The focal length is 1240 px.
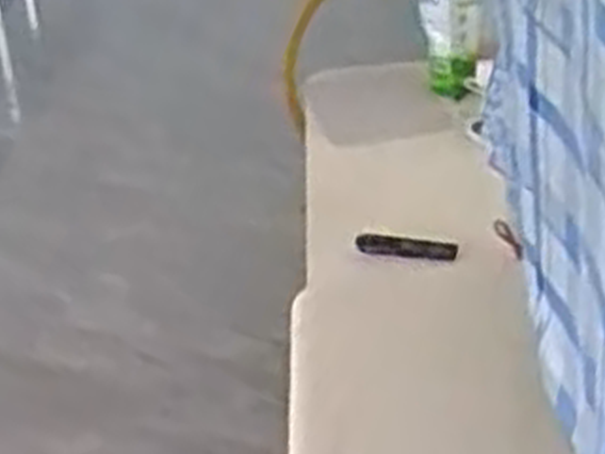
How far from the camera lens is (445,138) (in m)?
1.993

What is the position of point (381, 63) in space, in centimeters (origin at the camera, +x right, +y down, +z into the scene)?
(15.6, -32.2, 243.7)

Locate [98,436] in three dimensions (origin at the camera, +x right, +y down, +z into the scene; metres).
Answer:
(-0.345, 0.356, 2.145)

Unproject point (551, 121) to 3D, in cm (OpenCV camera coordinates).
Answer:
(18.7, -7.9, 92.3)

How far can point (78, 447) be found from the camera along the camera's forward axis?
213.4 cm

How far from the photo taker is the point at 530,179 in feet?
3.362

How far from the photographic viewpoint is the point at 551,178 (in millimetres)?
956

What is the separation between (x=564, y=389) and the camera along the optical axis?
1.010 m

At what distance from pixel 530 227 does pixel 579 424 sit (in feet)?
0.583

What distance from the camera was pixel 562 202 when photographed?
938mm

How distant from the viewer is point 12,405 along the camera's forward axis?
2112 millimetres

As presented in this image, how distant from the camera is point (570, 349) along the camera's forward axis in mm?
997

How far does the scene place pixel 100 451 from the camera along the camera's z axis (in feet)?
6.828
